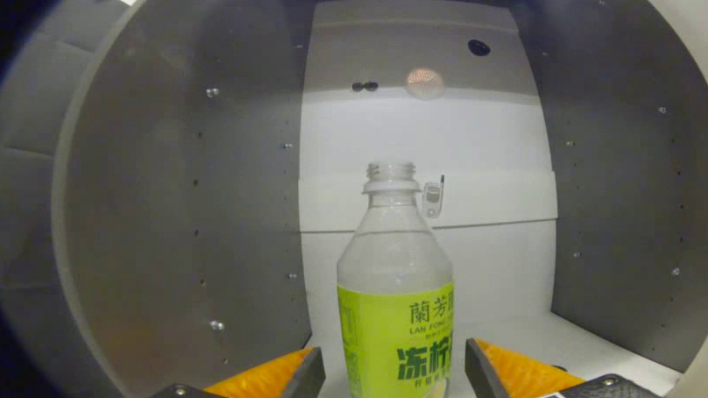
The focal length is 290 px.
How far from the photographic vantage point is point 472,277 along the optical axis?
14.03 inches

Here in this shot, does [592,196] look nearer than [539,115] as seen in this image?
Yes

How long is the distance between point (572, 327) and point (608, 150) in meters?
0.281

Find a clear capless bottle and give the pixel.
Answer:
(396, 310)

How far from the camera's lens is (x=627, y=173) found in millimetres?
191

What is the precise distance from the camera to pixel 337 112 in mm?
383

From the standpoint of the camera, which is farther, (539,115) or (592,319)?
(539,115)

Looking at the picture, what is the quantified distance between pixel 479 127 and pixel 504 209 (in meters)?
0.144

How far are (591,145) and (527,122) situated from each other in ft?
0.457

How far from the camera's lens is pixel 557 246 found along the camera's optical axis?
34.6 cm

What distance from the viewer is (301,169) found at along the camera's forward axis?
0.380 metres

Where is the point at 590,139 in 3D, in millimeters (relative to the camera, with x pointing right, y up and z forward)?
(295, 87, 254)

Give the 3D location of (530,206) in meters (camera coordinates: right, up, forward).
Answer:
(0.265, -0.013, 0.363)

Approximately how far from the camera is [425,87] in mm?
384

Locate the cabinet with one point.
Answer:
(178, 214)

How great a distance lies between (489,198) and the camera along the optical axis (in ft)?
1.205

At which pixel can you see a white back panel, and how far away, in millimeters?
(432,144), 377 millimeters

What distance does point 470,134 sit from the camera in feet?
1.238

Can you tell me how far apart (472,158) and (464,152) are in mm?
15
